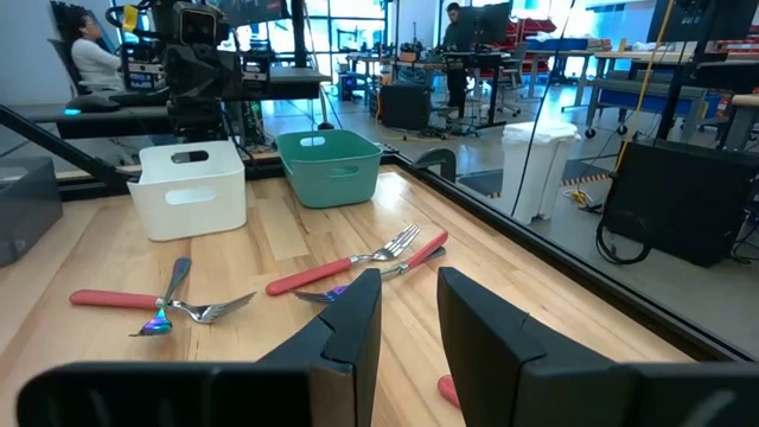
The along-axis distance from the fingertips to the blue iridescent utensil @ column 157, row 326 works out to 17.1cm.
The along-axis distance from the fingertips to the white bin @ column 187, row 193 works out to 35.8cm.
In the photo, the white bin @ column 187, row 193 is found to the left of the gripper.
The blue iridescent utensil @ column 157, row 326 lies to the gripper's left.
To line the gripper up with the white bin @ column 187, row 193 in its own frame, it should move 24.6cm left and 8.6cm down.
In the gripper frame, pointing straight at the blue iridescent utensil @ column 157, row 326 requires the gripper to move down.
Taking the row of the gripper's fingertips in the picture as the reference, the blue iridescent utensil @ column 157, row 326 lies below it.
